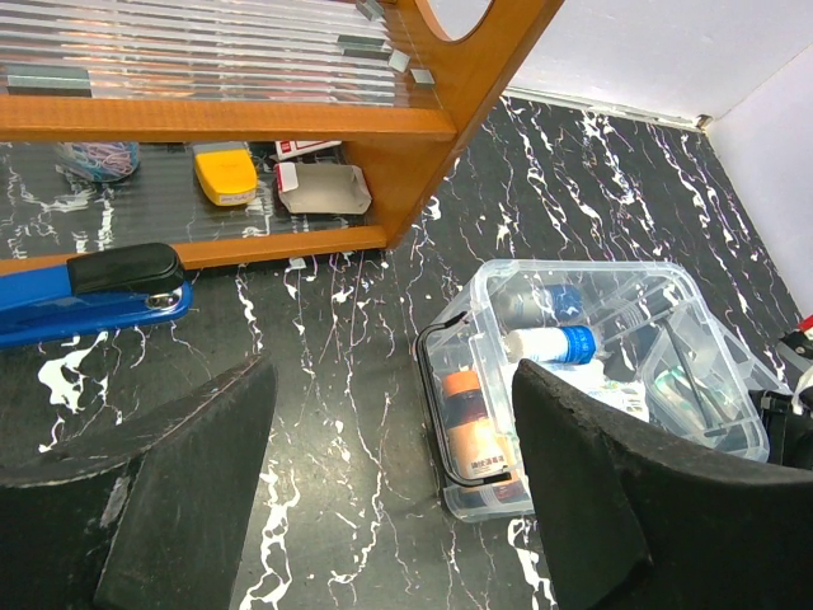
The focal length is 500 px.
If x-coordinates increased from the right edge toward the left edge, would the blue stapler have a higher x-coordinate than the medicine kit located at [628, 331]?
Yes.

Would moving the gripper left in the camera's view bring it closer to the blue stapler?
Yes.

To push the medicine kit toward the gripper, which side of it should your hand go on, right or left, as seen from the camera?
Right.

